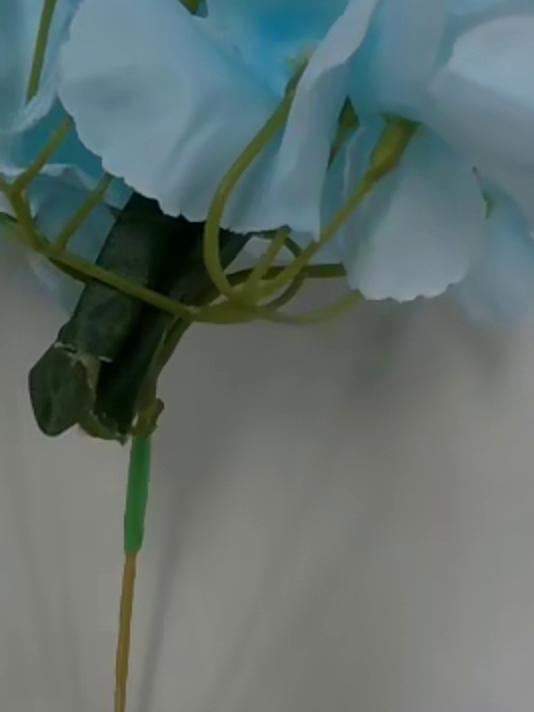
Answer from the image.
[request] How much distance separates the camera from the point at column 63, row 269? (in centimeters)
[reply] 11.7 cm.
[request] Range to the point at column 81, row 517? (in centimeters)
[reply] 19.9 cm.
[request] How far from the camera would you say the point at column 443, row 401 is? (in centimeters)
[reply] 18.7 cm.
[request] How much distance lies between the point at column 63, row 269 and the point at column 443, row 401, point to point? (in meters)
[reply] 0.103 m.
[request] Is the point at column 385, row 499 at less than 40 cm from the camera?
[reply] Yes.
